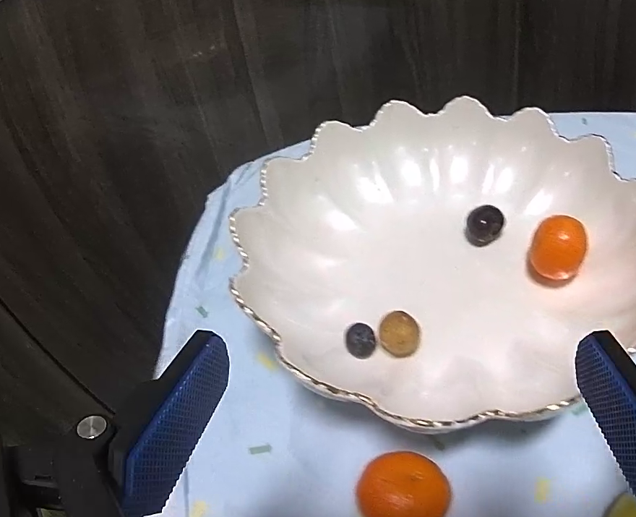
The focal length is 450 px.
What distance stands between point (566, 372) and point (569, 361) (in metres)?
0.012

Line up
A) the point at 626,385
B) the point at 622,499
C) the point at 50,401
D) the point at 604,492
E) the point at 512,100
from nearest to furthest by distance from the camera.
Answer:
the point at 626,385 < the point at 622,499 < the point at 604,492 < the point at 50,401 < the point at 512,100

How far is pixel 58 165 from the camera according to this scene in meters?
0.409

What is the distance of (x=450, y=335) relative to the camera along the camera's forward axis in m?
0.272

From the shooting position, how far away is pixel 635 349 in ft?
0.560

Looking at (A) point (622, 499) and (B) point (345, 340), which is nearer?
(A) point (622, 499)

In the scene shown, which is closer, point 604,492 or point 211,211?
point 604,492

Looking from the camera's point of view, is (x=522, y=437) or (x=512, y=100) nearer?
(x=522, y=437)

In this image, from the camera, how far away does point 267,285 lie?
0.280 metres

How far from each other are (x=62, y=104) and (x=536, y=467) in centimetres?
49.0

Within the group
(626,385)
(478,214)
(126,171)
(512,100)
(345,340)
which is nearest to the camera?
(626,385)

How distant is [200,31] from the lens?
0.401 m

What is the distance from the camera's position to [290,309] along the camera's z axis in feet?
0.921

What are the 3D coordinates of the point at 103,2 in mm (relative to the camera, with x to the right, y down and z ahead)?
(-217, -229, 337)

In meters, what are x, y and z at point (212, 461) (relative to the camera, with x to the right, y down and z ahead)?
(-0.068, 0.124, 0.248)

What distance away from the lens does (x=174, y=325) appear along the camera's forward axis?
32.3 cm

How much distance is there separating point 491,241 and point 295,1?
0.327 meters

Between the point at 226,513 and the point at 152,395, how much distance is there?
18.1cm

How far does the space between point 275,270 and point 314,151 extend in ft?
0.363

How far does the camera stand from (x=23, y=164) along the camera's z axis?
387 mm

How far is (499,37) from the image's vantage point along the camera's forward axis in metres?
0.578

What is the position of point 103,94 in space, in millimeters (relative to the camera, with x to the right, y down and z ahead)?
(-224, -155, 392)

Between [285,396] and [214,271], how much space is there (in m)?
0.127
